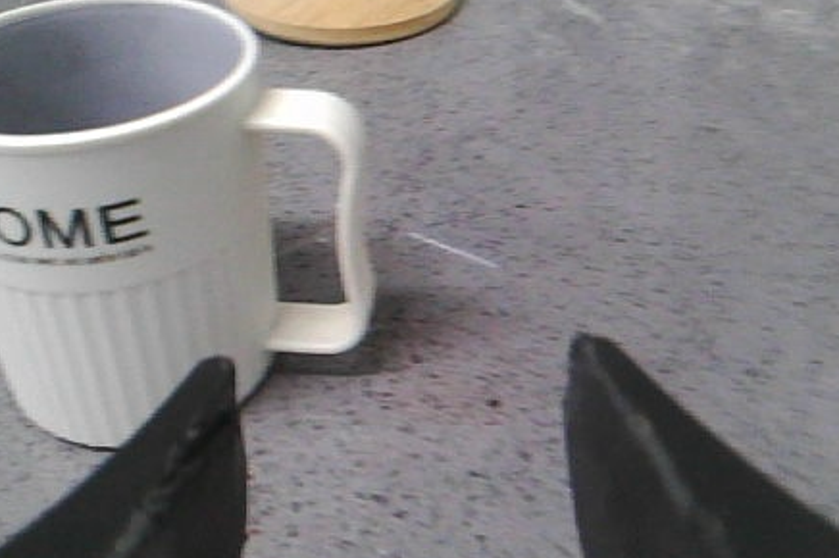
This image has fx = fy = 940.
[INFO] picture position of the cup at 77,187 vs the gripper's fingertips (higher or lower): higher
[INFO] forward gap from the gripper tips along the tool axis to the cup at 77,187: 8 cm
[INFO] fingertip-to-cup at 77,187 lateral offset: 7 cm to the left
